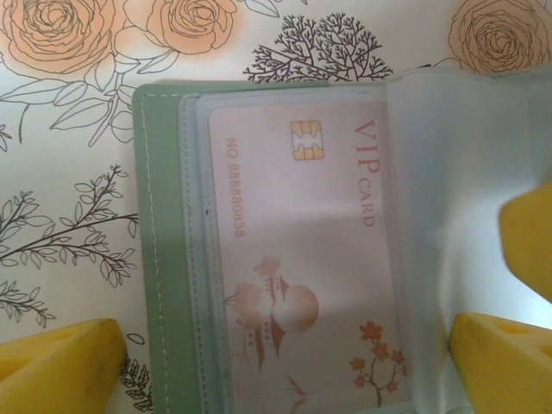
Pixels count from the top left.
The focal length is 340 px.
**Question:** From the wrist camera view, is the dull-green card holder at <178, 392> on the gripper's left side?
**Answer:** yes

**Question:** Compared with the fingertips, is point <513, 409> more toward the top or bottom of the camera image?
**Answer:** bottom

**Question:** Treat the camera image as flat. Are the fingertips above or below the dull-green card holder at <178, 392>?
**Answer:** above

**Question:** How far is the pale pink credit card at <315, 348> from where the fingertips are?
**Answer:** 0.9cm

